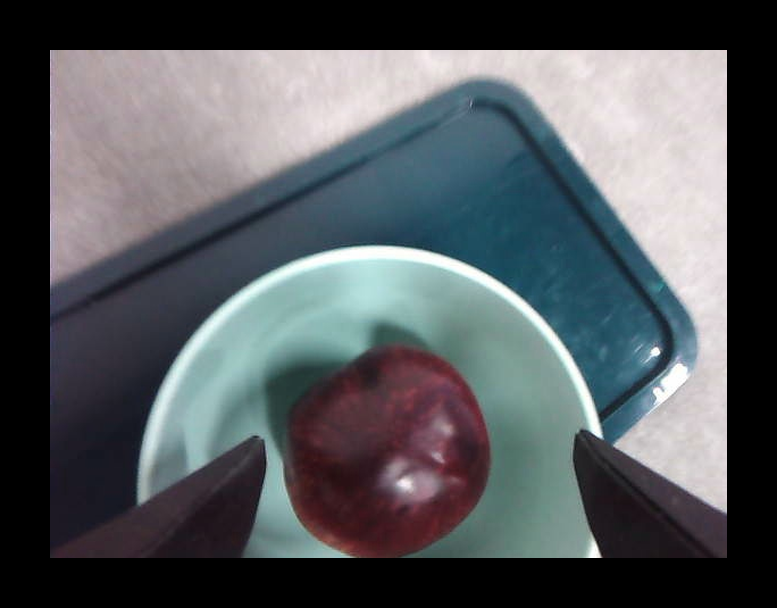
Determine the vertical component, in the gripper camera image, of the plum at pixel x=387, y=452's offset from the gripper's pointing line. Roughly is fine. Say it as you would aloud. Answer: down by nine millimetres
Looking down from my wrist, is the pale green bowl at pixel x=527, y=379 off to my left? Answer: nope
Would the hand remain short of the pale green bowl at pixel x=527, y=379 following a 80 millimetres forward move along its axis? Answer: nope
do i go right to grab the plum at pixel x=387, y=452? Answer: nope
